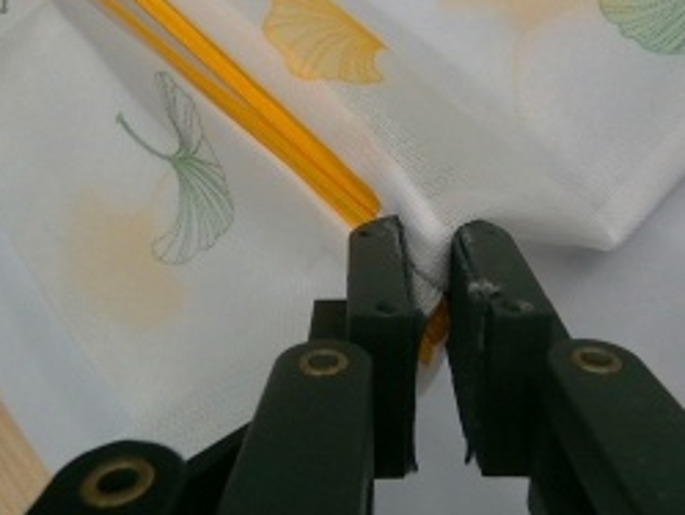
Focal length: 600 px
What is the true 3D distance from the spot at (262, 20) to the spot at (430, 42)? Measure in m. The distance is about 0.053m.
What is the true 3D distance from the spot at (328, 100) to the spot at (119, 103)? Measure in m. The distance is about 0.098m.
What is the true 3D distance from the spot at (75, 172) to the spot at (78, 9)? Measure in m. The distance is about 0.061m.
